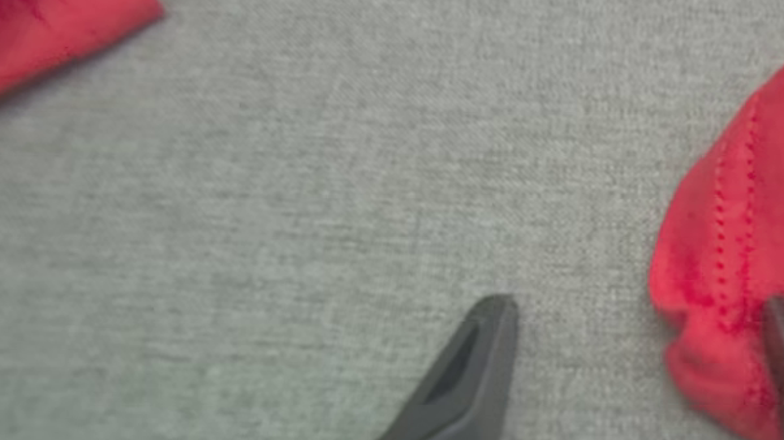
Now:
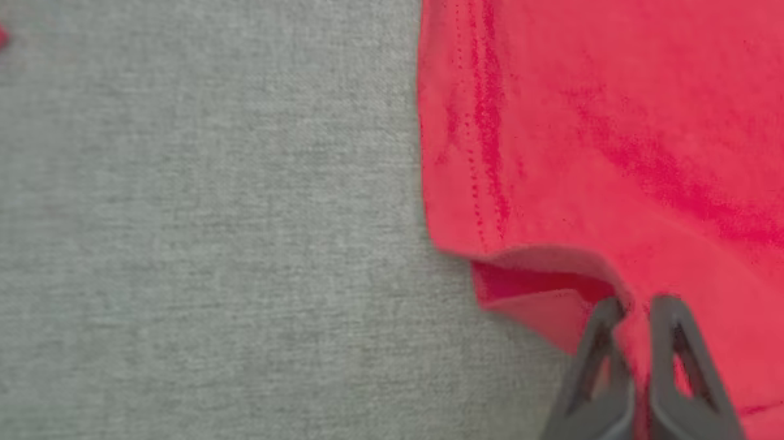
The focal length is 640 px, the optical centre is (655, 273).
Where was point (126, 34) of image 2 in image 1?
[293, 17]
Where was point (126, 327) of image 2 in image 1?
[194, 362]
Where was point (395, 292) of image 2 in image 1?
[566, 356]
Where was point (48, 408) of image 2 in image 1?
out of view
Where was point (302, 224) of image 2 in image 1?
[454, 248]
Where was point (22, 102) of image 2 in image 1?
[158, 78]
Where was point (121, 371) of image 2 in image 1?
[169, 426]
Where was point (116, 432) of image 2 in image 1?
out of view
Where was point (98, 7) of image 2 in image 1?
out of view
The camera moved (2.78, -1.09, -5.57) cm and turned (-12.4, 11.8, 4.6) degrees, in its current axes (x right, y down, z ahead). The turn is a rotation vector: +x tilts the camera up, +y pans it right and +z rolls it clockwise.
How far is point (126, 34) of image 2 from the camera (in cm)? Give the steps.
In image 1: (293, 17)
Lens distortion: too large to triangulate
Depth by eye ~ 15.3 cm
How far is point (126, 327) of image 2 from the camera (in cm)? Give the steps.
In image 1: (194, 362)
Lens distortion: too large to triangulate
Depth by eye ~ 13.6 cm
